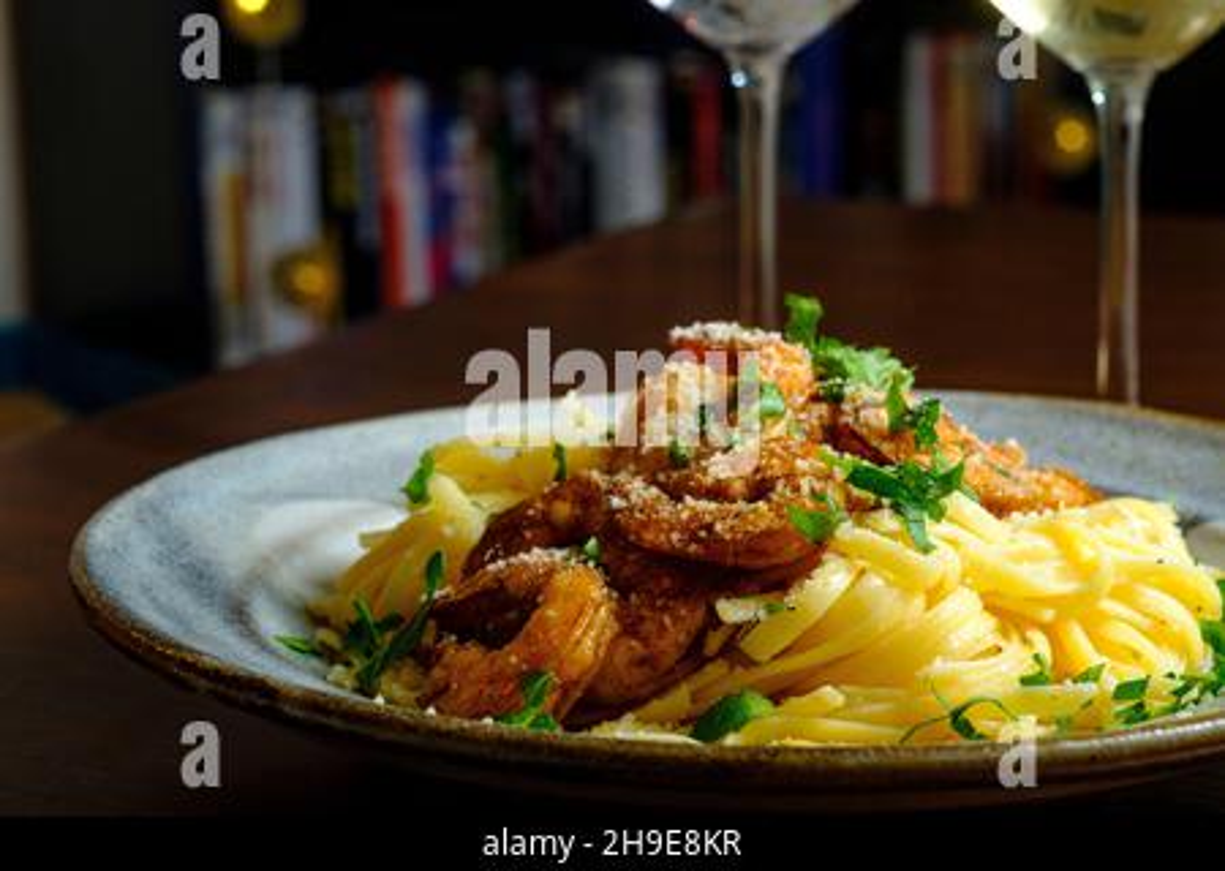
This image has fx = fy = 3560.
Question: Which one is closer up, the glass stem at (1120,232) or the chopped parsley at (390,632)?
Answer: the chopped parsley

Question: How far apart, point to point, are the chopped parsley at (390,632) and the cooked shrimp at (956,445)?
Answer: 117 millimetres

Question: How wide must the gripper open to fit around the chopped parsley at (390,632)?
Answer: 15 millimetres

Question: The chopped parsley at (390,632) — real length?
Answer: 30 millimetres

Question: What's the distance from my viewpoint to the cooked shrimp at (956,445)?
Answer: 697 millimetres

Question: How long is the glass stem at (1120,232) at its longest point?
Answer: 80 millimetres

Question: how wide the glass stem at (1120,232) is?
Answer: 9 millimetres

